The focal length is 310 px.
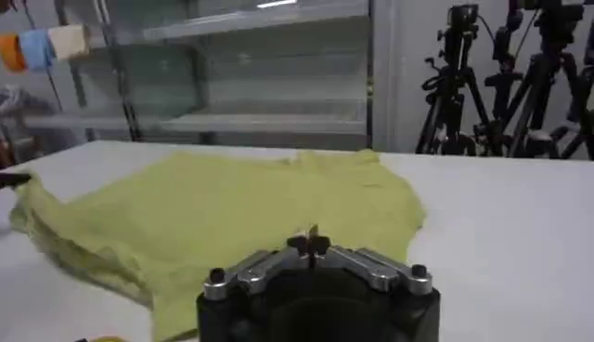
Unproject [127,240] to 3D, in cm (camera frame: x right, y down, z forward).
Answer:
(-20.7, 7.5, 36.5)

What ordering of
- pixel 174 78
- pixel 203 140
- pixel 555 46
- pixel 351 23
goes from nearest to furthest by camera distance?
pixel 555 46 → pixel 351 23 → pixel 174 78 → pixel 203 140

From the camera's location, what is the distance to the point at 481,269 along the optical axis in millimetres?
282

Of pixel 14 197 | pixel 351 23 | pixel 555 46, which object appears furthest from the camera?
pixel 351 23

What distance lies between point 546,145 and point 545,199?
81.7 centimetres

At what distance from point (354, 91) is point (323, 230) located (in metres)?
1.107

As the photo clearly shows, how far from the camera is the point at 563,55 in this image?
0.914m

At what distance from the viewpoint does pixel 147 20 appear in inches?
49.30

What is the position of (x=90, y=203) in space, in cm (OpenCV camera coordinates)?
(-32.5, 4.0, 47.0)

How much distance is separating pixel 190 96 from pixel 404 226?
4.691ft

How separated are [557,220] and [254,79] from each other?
136.3cm

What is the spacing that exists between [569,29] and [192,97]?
146.9 cm

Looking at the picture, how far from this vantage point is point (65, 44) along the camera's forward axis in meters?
1.375

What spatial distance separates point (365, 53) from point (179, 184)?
3.389 feet

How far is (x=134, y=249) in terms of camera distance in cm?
33.8

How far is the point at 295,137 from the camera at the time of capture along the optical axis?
1.480m

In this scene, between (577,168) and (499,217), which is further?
(577,168)

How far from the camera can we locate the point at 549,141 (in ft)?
3.325

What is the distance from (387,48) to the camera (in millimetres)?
1340

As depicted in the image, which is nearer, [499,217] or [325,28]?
[499,217]

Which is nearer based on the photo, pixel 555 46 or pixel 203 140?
pixel 555 46

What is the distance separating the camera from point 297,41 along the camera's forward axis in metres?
1.353

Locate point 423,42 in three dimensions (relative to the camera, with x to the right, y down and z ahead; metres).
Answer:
(0.533, -0.582, 1.323)
